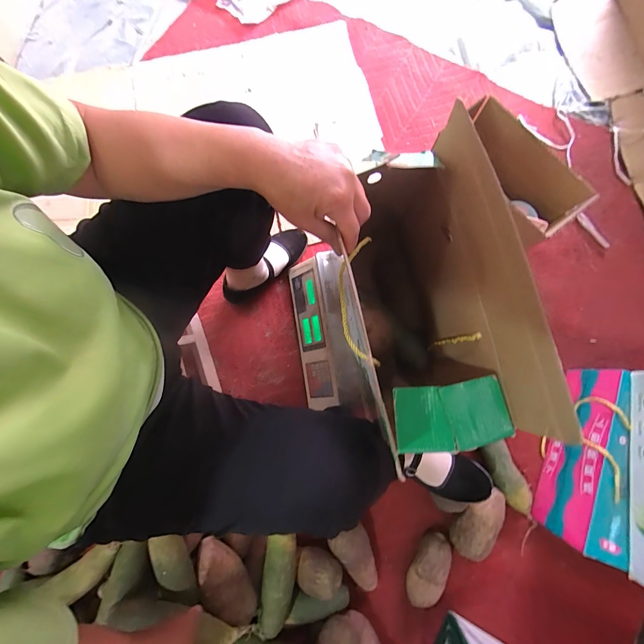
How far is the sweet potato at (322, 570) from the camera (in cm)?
58.5
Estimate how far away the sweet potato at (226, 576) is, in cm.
54.1
